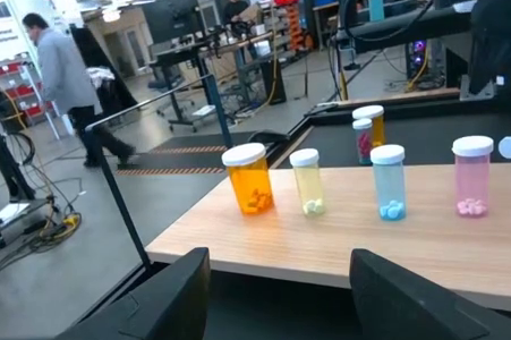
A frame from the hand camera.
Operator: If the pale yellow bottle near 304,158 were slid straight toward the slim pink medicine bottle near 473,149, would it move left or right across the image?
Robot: right
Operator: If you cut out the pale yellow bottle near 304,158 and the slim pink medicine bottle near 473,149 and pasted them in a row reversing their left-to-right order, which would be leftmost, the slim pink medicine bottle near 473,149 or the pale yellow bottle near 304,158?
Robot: the slim pink medicine bottle
